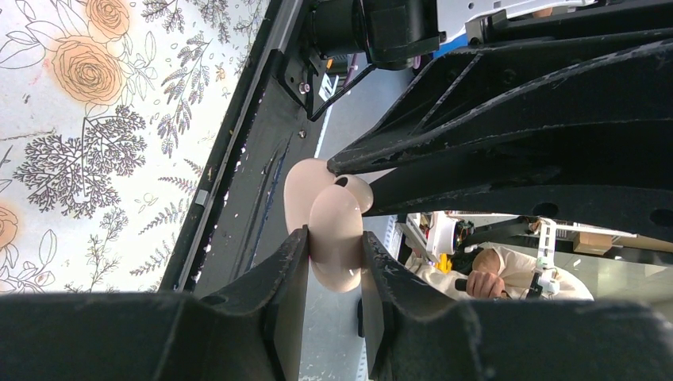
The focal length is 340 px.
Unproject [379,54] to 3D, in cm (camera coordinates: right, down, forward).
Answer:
(4.5, -15.0, 36.6)

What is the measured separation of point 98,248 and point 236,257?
0.132 metres

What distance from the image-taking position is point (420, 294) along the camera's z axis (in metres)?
0.079

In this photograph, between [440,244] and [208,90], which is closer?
[208,90]

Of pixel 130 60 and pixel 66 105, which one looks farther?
pixel 130 60

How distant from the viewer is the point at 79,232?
21.6 centimetres

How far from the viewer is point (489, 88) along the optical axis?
0.443ft

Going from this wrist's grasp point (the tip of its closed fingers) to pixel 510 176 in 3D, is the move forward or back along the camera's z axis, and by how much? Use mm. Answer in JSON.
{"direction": "back", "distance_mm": 22}

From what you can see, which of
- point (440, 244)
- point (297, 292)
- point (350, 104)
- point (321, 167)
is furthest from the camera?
point (440, 244)

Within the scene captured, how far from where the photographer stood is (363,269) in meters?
0.125

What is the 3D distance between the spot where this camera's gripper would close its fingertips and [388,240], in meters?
0.625

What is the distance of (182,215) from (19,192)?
10.8cm

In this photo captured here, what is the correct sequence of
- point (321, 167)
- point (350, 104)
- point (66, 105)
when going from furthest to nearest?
point (350, 104), point (66, 105), point (321, 167)

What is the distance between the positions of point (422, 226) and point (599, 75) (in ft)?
2.901

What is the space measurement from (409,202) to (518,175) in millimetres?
42

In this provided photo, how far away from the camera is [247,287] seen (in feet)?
0.274

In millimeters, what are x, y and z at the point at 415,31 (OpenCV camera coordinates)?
(79, -165, 344)

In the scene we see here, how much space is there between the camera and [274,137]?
0.378 m

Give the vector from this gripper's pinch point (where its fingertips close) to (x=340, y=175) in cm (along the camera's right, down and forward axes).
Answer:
(0.3, -2.7, -0.3)

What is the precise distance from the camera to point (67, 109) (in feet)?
0.671

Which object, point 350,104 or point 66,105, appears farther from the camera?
point 350,104

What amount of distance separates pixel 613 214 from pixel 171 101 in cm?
28.2

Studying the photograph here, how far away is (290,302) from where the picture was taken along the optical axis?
8.9cm

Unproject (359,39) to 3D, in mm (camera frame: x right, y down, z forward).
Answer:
(24, -176, 386)

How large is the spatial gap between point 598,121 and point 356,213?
83 mm

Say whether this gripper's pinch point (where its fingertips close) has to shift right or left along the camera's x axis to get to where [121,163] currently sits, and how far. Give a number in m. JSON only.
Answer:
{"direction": "left", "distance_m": 0.149}

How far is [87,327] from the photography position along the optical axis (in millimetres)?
32
